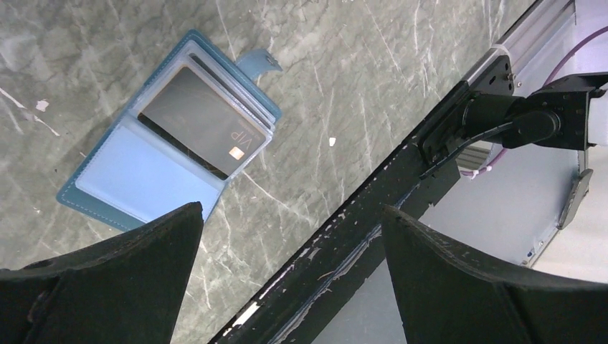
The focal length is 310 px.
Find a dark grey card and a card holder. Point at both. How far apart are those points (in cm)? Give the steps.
Dark grey card: pixel (188, 110), depth ≈ 23.3 cm
Card holder: pixel (146, 172), depth ≈ 23.1 cm
Offset across the image ≈ 5.6 cm
Depth offset = 23.3 - 23.1 = 0.2 cm
Straight-line distance = √(offset across the image² + depth offset²) = √(5.6² + 0.2²) = 5.6 cm
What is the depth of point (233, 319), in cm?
33.7
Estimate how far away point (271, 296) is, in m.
0.353
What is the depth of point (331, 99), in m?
0.321
